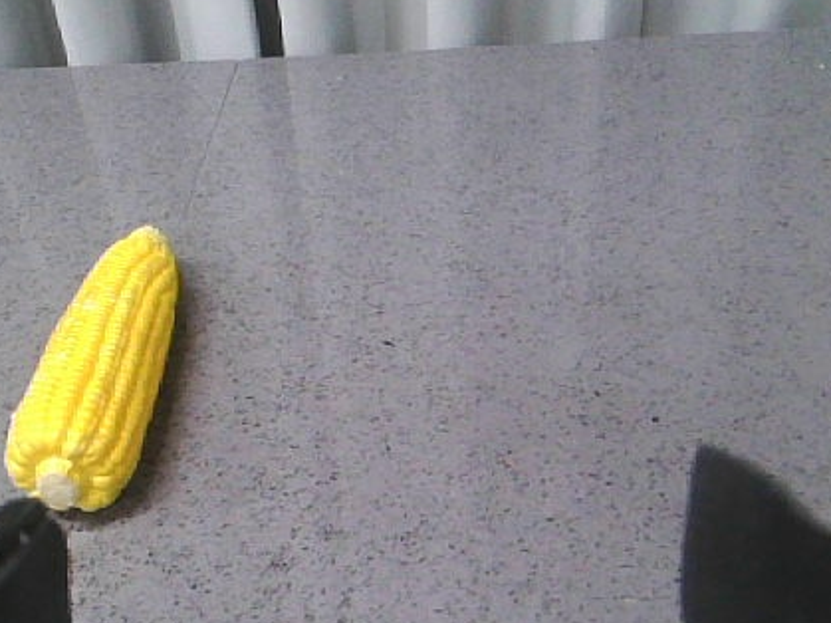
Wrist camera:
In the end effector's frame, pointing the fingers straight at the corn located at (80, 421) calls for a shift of 4 in to the left and 4 in down.
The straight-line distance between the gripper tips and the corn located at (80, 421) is 11 in.
